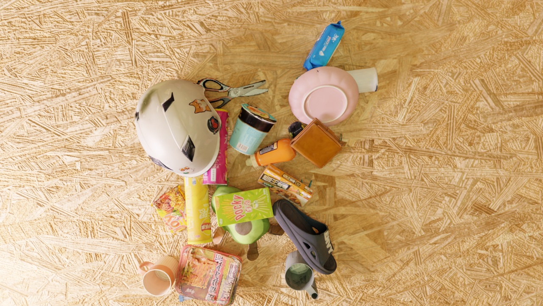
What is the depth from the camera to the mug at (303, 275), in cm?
114.7
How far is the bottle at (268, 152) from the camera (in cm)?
112.7
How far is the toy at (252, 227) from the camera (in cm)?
114.0
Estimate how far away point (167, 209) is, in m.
1.15
